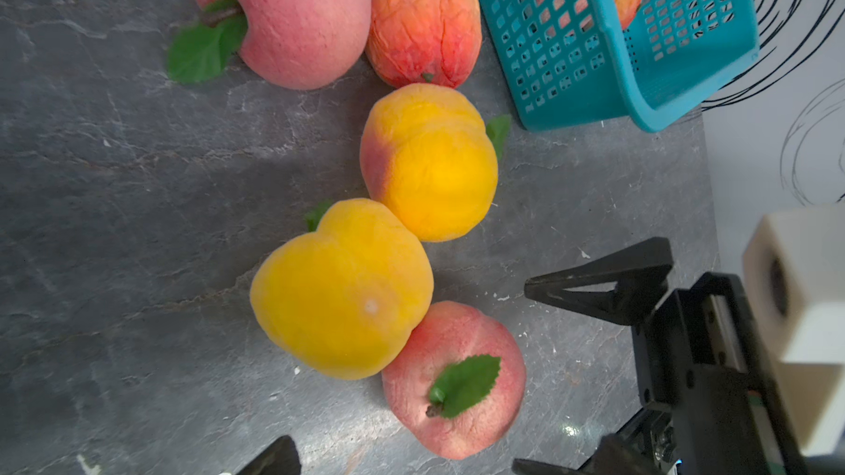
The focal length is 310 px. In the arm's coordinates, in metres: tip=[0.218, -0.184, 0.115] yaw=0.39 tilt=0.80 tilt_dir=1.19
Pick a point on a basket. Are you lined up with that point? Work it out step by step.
Basket: at (584, 70)
Going straight down, the gripper lands at: (338, 374)
Offset right in the picture ≈ 0.132 m
Offset up in the picture ≈ 0.181 m
Picture right, in the arm's axes = (cos(yaw), sin(yaw)) = (cos(0.39), sin(0.39)) = (0.925, 0.380)
Picture up, in the arm's axes = (-sin(yaw), cos(yaw)) = (-0.380, 0.925)
Move = offset right × picture right + offset up × picture up = 0.132 × (0.925, 0.380) + 0.181 × (-0.380, 0.925) = (0.053, 0.218) m
New position = tip + move = (0.218, -0.184) + (0.053, 0.218) = (0.271, 0.034) m
Length of the move = √(0.053² + 0.218²) = 0.224 m
Lined up (within 0.02 m)? 0.224 ≥ 0.02, so no
